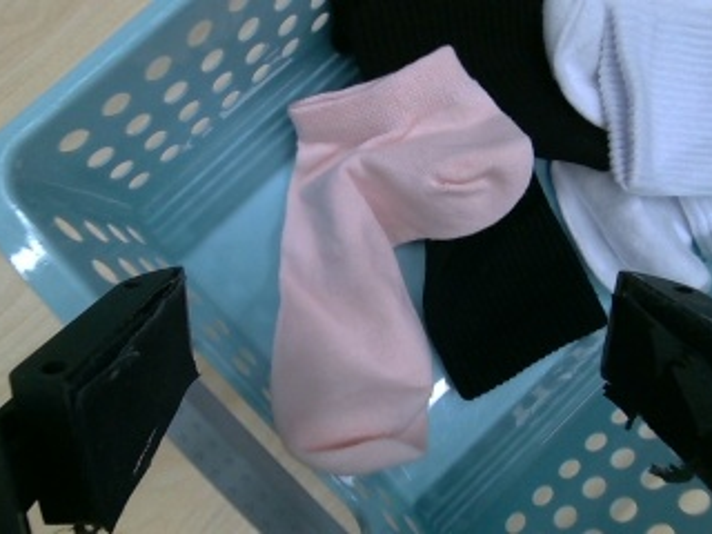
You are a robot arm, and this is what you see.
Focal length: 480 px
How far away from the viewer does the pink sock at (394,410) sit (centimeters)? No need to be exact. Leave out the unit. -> 17
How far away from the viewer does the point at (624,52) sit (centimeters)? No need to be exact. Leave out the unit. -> 18
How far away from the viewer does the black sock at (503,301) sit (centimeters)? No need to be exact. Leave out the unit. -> 20
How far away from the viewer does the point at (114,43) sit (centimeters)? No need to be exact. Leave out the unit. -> 12
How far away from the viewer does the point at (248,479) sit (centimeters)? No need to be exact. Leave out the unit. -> 12
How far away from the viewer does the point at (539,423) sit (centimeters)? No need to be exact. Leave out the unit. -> 21
